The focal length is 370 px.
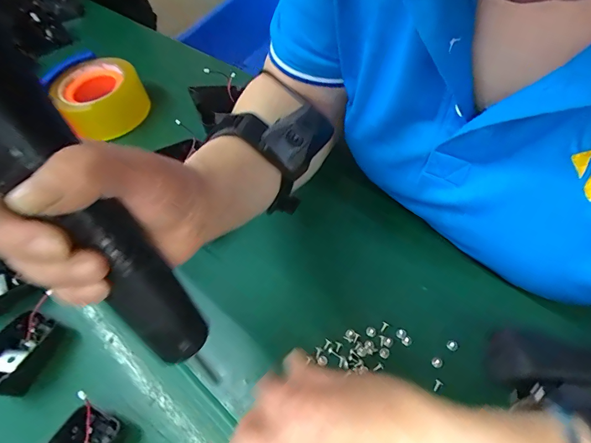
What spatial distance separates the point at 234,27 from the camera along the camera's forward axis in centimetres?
98.3

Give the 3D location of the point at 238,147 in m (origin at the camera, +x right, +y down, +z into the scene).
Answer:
(-0.038, -0.049, 0.246)

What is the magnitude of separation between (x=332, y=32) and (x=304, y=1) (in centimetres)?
3.3

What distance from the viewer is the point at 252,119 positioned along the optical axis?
269 millimetres

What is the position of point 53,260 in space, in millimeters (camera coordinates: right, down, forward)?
(-97, 16, 148)

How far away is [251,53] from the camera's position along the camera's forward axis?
1.040 meters

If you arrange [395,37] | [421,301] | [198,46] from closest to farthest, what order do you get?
[395,37]
[421,301]
[198,46]

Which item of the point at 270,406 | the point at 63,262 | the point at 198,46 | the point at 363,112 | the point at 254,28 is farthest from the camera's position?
the point at 254,28

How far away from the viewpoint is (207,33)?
91.1cm

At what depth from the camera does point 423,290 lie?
308 mm

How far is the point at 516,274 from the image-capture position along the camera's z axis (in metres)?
0.264

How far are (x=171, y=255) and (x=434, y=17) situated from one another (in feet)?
0.589

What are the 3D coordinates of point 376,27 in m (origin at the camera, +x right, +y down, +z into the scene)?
(0.049, -0.116, 0.221)

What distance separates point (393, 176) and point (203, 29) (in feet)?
2.656

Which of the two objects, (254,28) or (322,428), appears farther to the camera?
(254,28)

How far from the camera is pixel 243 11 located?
1.000m

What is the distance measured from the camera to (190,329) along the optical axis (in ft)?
0.658

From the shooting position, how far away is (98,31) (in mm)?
686

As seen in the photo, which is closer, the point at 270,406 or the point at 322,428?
the point at 322,428

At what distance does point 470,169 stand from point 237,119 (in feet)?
0.525

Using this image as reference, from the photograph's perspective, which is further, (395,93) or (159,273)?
(395,93)

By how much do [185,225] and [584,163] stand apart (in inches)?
8.19

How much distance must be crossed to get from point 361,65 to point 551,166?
0.435 feet
